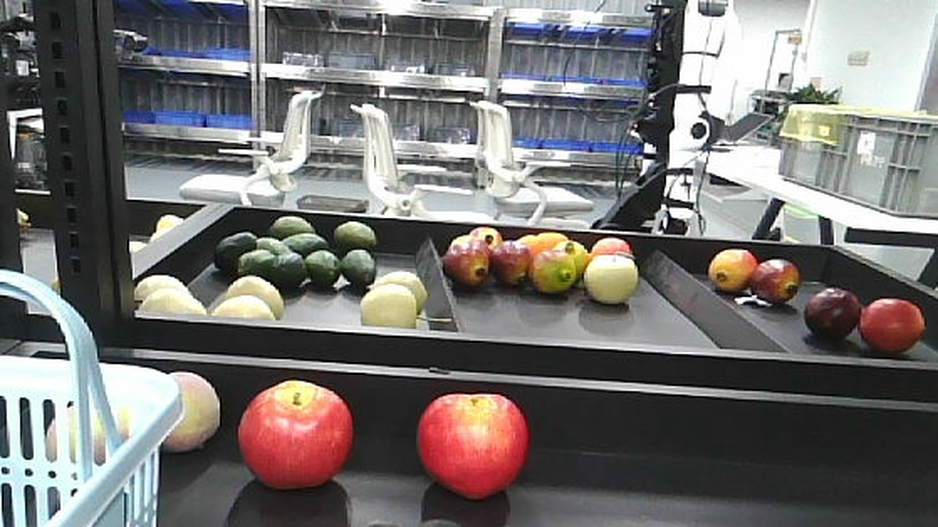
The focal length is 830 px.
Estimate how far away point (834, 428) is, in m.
0.82
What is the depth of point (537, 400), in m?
0.82
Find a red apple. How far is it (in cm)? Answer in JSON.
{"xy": [294, 432], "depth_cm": 68.9}
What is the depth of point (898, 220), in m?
1.98
